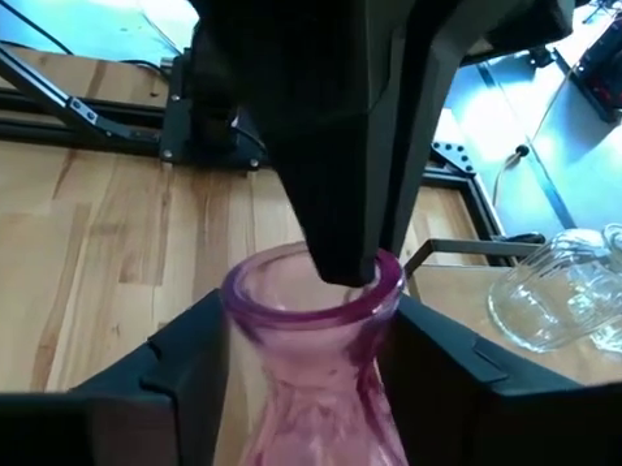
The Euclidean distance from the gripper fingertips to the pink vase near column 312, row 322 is 19 millimetres.
